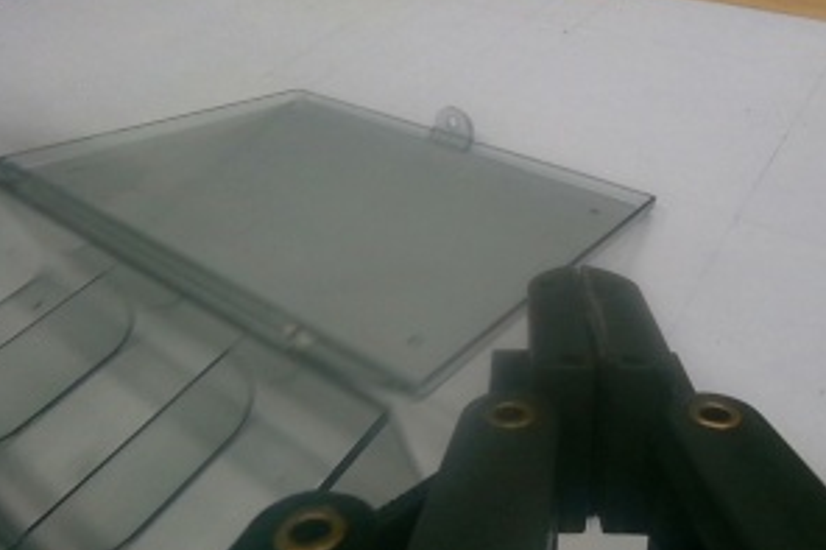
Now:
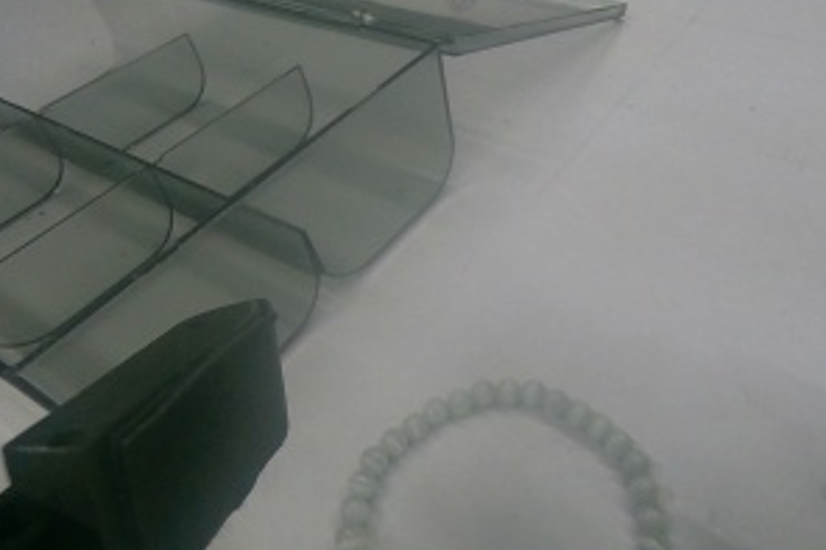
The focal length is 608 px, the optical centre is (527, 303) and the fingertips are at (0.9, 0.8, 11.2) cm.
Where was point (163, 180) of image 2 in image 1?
out of view
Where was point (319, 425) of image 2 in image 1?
out of view
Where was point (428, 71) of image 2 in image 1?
[384, 448]
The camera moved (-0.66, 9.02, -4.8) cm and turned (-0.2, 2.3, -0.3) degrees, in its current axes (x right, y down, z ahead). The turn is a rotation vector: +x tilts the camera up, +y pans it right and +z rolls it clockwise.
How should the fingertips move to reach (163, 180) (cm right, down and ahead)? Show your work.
In image 1: out of view, so can't triangulate
Depth by eye ≈ 17.0 cm
Right of the camera = (x - centre x) * depth / focal length = (163 - 527) * 17.0 / 608 = -10.2 cm
Down from the camera = (y - centre y) * depth / focal length = (180 - 303) * 17.0 / 608 = -3.4 cm
Offset = (right, down, depth) - fingertips = (-10.2, -3.4, 17.0) - (0.9, 0.8, 11.2) = (-11.1, -4.2, 5.8) cm
Between the fingers? no
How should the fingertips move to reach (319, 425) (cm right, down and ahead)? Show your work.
In image 1: out of view, so can't triangulate
Depth by eye ≈ 14.0 cm
Right of the camera = (x - centre x) * depth / focal length = (319 - 527) * 14.0 / 608 = -4.8 cm
Down from the camera = (y - centre y) * depth / focal length = (425 - 303) * 14.0 / 608 = 2.8 cm
Offset = (right, down, depth) - fingertips = (-4.8, 2.8, 14.0) - (0.9, 0.8, 11.2) = (-5.7, 2.0, 2.8) cm
Between the fingers? no
